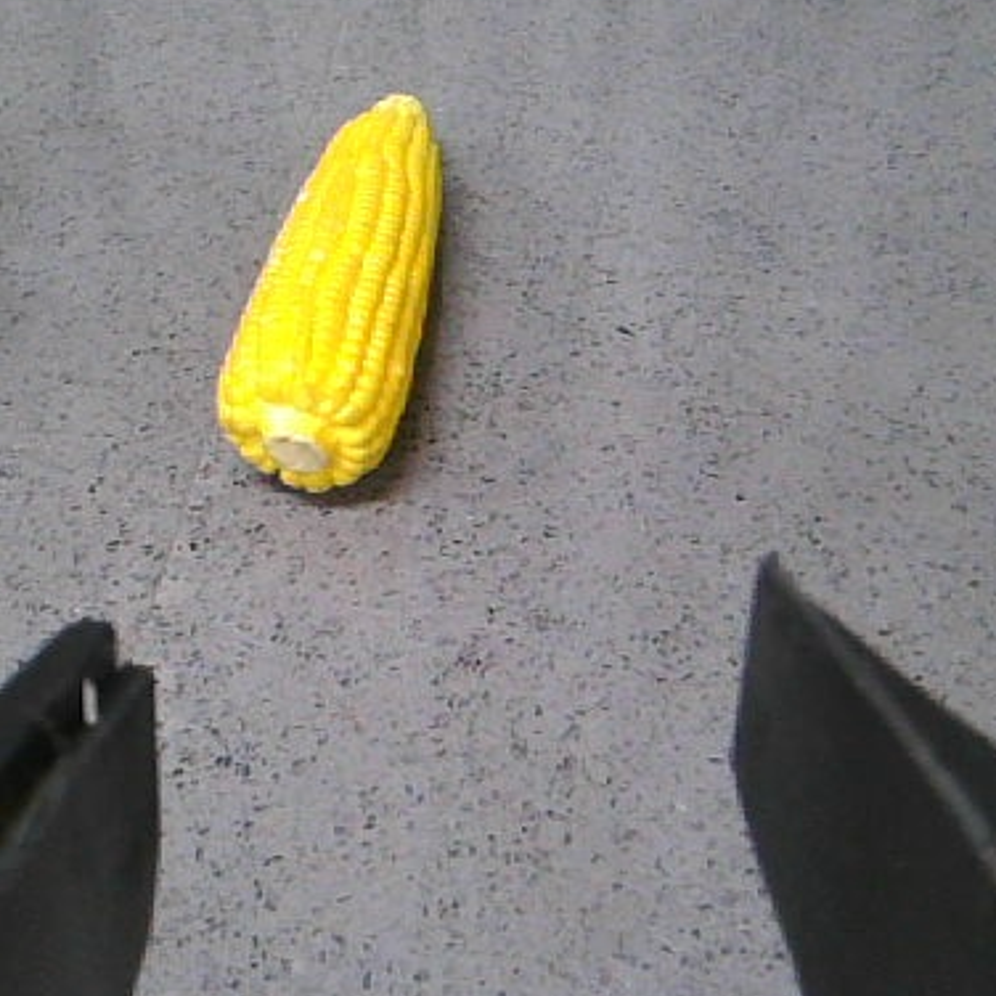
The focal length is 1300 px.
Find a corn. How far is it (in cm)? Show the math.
Location: (319, 366)
Edge pixels: (269, 261), (423, 317)
Size in the image = √((423 − 269)² + (317 − 261)²) = 164 px
Physical size ≈ 4.8 cm
Distance = focal length × physical size / size in the image = 1300 × 4.8 / 164 = 38.0 cm
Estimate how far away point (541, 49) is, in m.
0.559
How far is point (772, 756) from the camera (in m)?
0.105
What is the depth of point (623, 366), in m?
0.409
